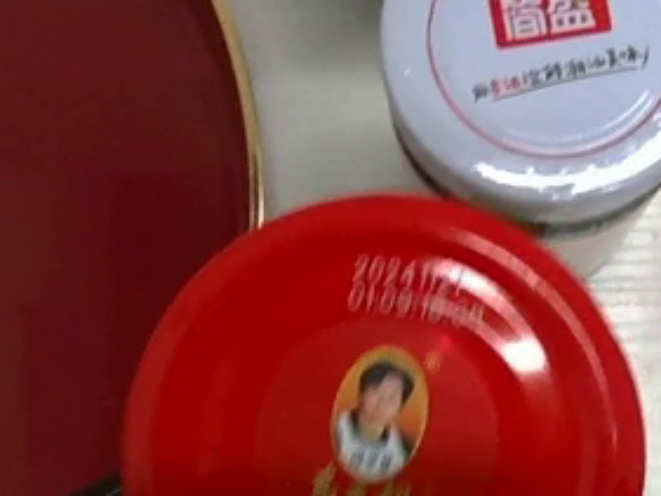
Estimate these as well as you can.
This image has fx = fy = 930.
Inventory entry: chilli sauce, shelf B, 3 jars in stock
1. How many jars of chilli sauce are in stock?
There are 3 jars of chilli sauce in stock.
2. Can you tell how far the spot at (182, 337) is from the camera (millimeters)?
115
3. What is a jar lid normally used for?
Sealing a jar.
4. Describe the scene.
A bright red lid with a small portrait and a printed date code is in front, with a white-lidded container behind it at the upper right. On the left is a dark red object with a curved, gold-coloured rim. They are seen from above on a pale surface.
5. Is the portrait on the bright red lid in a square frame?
No, the frame is oval.
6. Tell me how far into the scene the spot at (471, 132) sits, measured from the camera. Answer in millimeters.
162
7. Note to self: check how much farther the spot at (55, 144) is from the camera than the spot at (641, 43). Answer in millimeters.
112
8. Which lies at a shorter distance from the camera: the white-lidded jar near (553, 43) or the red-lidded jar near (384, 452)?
red-lidded jar
